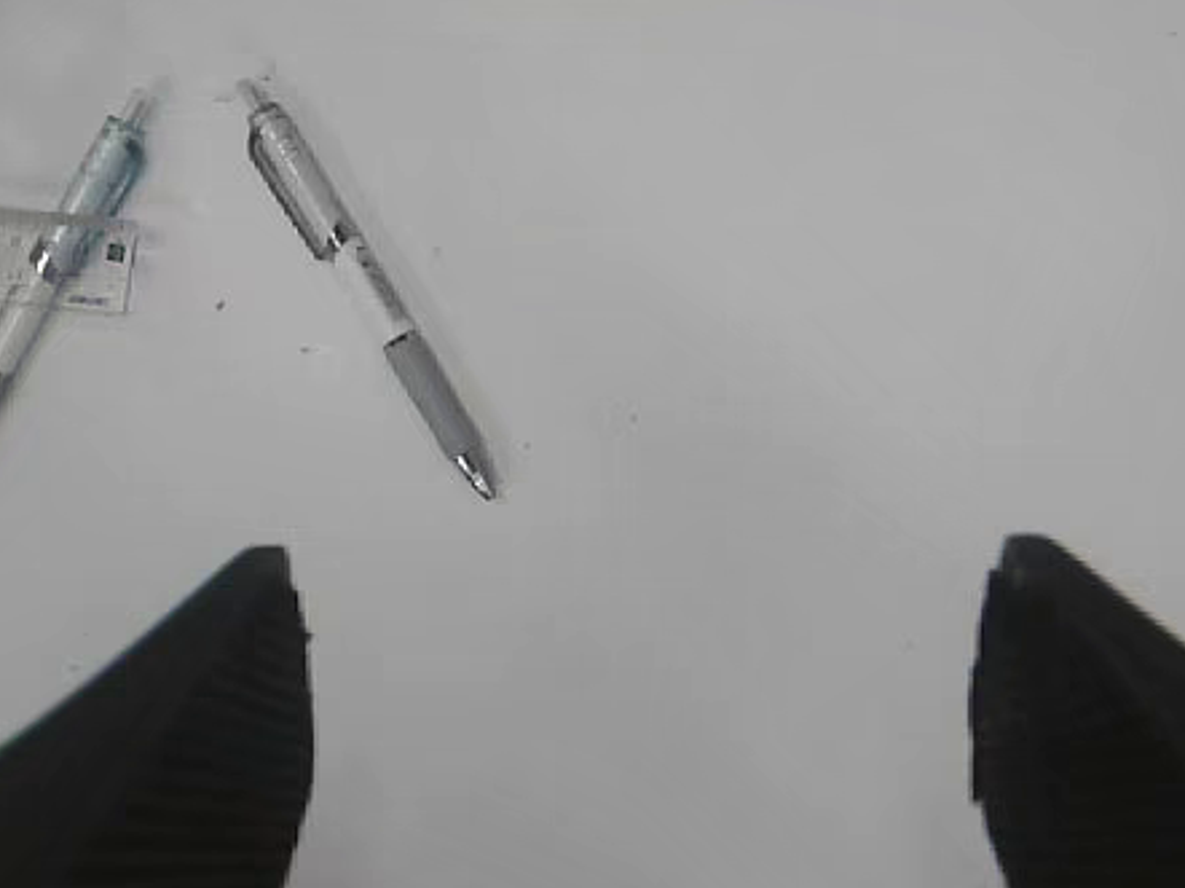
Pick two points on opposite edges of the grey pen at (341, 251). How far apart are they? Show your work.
Physical span ≈ 15.0 cm
Edge pixels: (239, 86), (492, 495)
Span in pixels = √((492 - 239)² + (495 - 86)²) = 481 px
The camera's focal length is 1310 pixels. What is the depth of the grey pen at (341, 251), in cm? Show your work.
Depth = focal length · physical span / span in pixels = 1310 · 15.0 / 481 = 40.9 cm
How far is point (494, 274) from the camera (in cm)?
40.7
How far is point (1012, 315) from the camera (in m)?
0.40
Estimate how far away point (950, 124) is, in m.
0.41
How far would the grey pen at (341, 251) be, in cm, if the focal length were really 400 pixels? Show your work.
Depth = focal length · physical span / span in pixels = 400 · 15.0 / 481 = 12.5 cm
